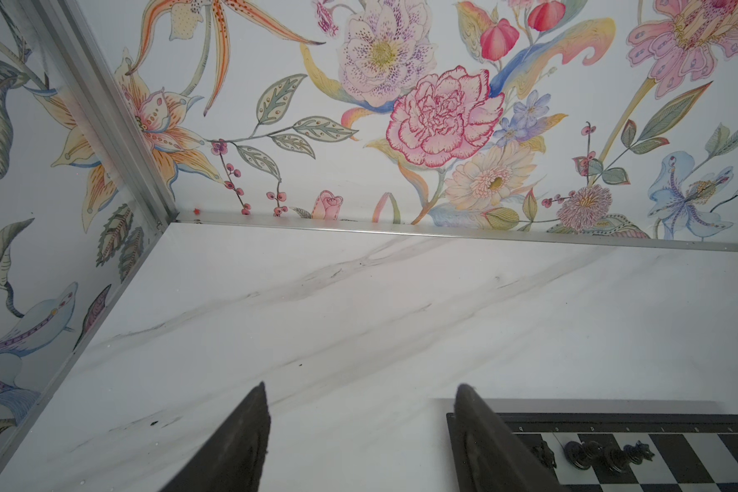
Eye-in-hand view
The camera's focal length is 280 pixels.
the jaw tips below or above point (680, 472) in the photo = Above.
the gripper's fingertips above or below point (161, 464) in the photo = Above.
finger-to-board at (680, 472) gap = 13.9in.
